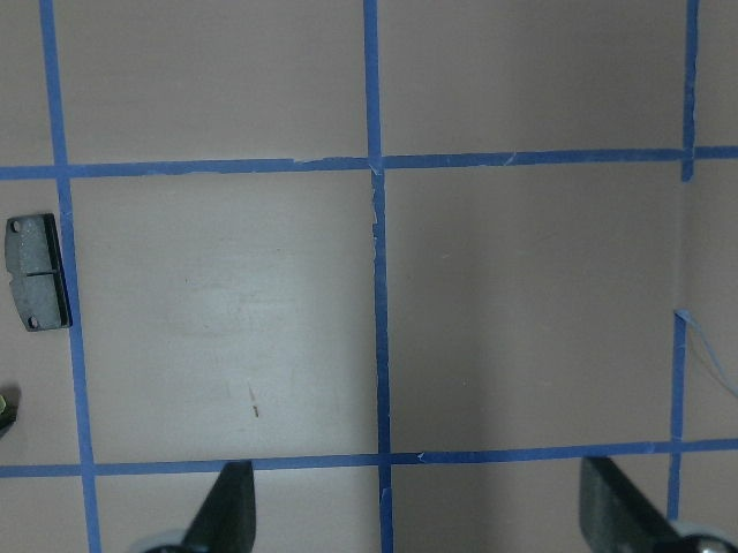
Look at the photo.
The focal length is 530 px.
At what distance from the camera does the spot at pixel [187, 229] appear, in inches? 16.3
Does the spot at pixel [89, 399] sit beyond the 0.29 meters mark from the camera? yes
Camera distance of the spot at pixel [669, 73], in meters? 0.408
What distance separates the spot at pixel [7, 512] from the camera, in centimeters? 43.7
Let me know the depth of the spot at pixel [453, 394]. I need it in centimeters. 43.4
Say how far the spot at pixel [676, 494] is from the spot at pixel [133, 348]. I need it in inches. 18.2
